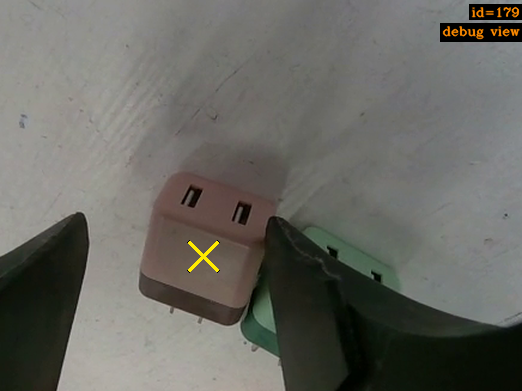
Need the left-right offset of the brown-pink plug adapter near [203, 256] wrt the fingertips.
right by 0.8 centimetres
